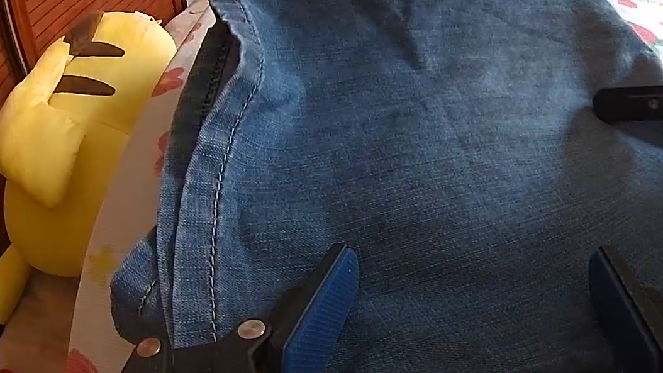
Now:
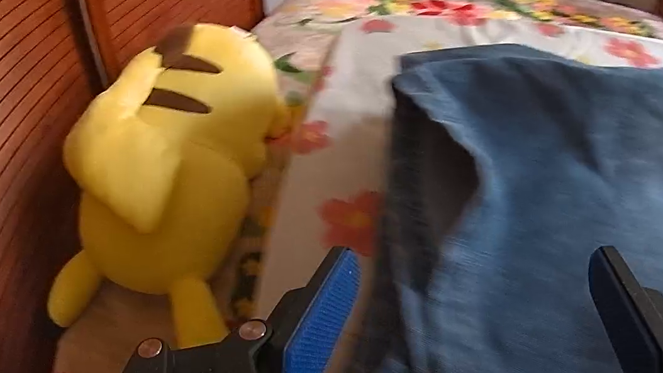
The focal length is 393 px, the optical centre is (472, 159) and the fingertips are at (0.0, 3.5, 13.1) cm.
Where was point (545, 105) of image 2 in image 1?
[361, 10]
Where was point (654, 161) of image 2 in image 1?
[491, 56]
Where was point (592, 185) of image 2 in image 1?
[406, 80]
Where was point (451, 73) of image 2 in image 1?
out of view
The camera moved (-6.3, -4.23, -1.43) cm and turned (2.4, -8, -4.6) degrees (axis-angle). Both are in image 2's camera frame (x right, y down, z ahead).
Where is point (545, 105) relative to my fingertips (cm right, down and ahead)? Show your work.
Match in image 1: (361, 10)
Lens distortion: too large to triangulate
Estimated depth ~ 21.1 cm
Right of the camera = (x - centre x) * depth / focal length = (545 - 472) * 21.1 / 393 = 3.9 cm
Down from the camera = (y - centre y) * depth / focal length = (105 - 159) * 21.1 / 393 = -2.9 cm
Offset = (right, down, depth) - fingertips = (3.9, -2.9, 21.1) - (0.0, 3.5, 13.1) = (3.9, -6.4, 8.0) cm
Would closing now pinch that exact spot? no
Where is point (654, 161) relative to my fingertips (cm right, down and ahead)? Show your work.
Match in image 1: (491, 56)
Lens distortion: too large to triangulate
Estimated depth ~ 20.5 cm
Right of the camera ~ 10.3 cm
Down from the camera ~ 0.1 cm
Offset = (right, down, depth) - fingertips = (10.3, 0.1, 20.5) - (0.0, 3.5, 13.1) = (10.3, -3.4, 7.4) cm
Would closing now pinch that exact spot? no
